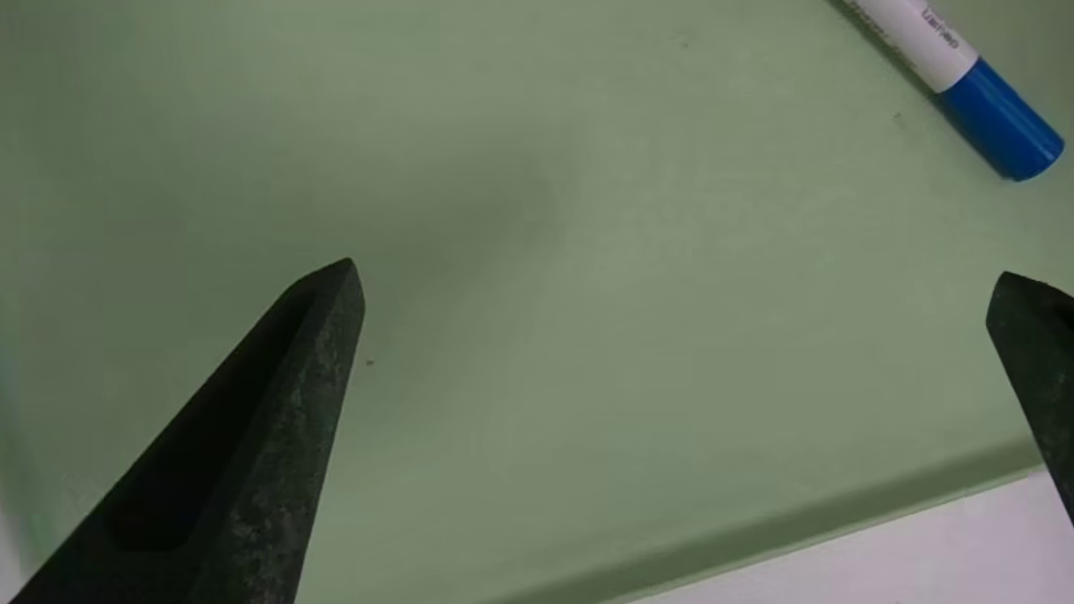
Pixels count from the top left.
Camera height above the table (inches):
10
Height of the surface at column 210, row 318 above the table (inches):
0
